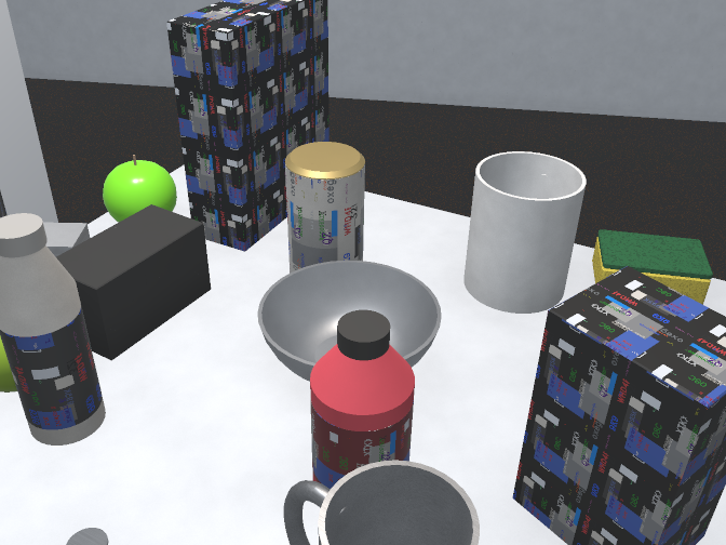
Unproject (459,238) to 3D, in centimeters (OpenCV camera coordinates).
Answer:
(9.7, -3.4, 75.9)

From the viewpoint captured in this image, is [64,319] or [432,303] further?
[432,303]

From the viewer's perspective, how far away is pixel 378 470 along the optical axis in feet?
1.208

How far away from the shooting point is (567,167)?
25.68 inches

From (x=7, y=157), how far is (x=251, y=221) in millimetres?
481

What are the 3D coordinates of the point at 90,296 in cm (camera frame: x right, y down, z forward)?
(-20.1, 1.8, 56.7)

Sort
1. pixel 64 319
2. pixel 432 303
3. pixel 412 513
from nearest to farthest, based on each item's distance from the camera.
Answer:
pixel 412 513 → pixel 64 319 → pixel 432 303

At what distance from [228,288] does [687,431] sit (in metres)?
0.427

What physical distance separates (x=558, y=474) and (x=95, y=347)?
1.190ft

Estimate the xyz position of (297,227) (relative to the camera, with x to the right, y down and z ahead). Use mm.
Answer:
(-54, -38, 638)

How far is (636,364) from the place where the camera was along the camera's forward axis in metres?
0.370

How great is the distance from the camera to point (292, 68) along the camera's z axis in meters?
0.717

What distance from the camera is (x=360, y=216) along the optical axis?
64.3 centimetres

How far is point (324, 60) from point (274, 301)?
11.51 inches

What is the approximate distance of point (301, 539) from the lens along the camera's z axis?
0.407 meters

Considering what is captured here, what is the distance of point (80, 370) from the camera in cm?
50.3

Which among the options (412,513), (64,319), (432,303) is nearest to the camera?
(412,513)

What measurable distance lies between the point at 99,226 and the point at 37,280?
0.317 metres

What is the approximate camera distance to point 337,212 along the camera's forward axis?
62.2cm

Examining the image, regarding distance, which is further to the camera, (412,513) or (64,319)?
(64,319)

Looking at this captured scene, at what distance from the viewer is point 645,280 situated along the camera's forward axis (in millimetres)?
429

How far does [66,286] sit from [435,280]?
0.333m
